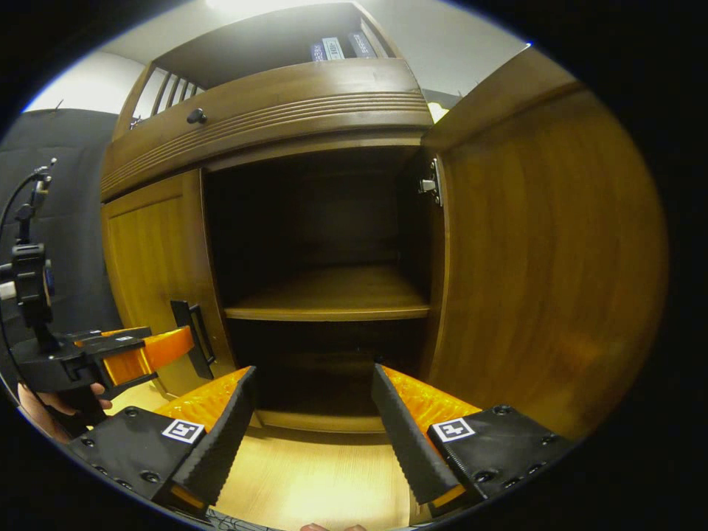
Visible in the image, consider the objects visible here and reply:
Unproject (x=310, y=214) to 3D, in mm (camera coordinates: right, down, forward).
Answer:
(-120, -165, 653)

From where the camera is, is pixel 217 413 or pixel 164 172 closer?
pixel 217 413

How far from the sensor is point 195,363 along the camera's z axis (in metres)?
0.25

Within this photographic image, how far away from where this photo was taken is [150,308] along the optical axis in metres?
0.28

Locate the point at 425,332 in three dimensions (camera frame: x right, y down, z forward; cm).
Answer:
(9.6, 9.7, 29.0)

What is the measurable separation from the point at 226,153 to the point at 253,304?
23.4 centimetres

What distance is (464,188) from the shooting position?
18.0cm

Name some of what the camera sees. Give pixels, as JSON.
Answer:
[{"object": "handle", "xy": [192, 339]}]

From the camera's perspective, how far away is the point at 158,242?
0.25 m

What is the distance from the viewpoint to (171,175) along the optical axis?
0.754ft

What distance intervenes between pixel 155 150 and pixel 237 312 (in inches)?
12.13

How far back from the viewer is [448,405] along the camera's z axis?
0.09m

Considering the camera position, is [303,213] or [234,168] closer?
[234,168]

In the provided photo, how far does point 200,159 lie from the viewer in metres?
0.22

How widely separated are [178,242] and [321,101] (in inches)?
10.51

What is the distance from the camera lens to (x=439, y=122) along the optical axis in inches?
6.81

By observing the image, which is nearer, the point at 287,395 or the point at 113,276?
the point at 113,276

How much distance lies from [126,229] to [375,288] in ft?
1.41
